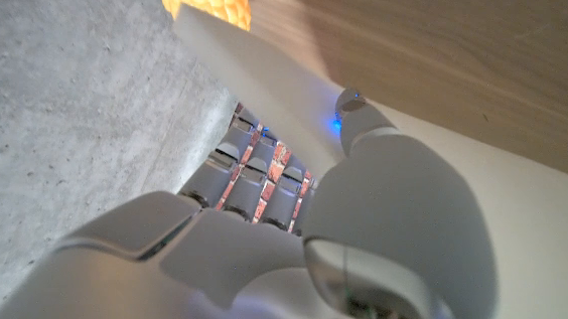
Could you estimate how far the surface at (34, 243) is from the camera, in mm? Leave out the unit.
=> 467
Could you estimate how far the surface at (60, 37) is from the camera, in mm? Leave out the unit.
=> 374
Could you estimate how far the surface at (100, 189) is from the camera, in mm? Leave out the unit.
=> 552
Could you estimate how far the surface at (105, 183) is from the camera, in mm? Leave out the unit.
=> 558
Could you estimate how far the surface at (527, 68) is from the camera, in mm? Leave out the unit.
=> 192
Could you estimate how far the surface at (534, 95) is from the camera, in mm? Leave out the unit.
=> 213
